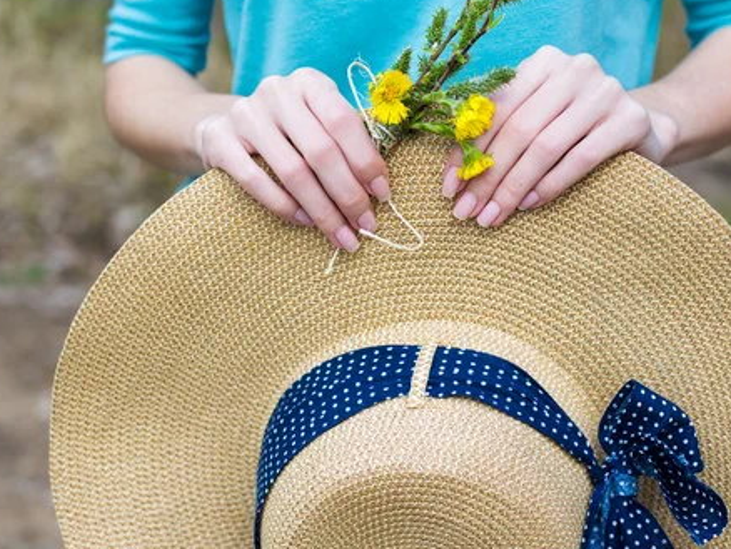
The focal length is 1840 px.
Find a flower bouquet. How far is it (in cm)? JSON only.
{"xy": [436, 77], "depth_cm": 103.2}
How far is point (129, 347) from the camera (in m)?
1.103
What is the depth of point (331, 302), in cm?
108.3
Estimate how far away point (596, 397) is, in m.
1.087
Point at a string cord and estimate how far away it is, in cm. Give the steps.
Pixel: (378, 139)
Opposite edges: (359, 59), (388, 246)
Span in pixels = √((388 - 359)² + (246 - 59)²) = 189 px
Actual span ≈ 10.6 cm
Distance from the camera = focal length · actual span / span in pixels = 1840 · 10.6 / 189 = 103.2 cm
